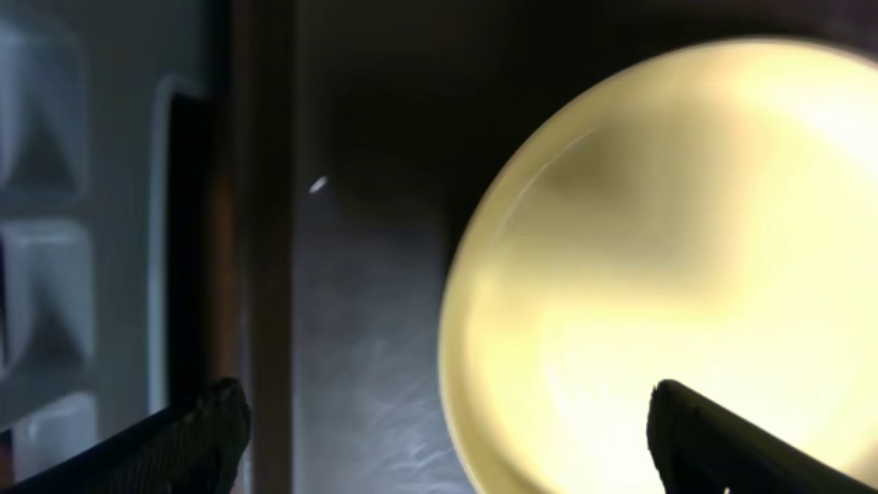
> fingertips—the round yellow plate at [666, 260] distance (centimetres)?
10.6
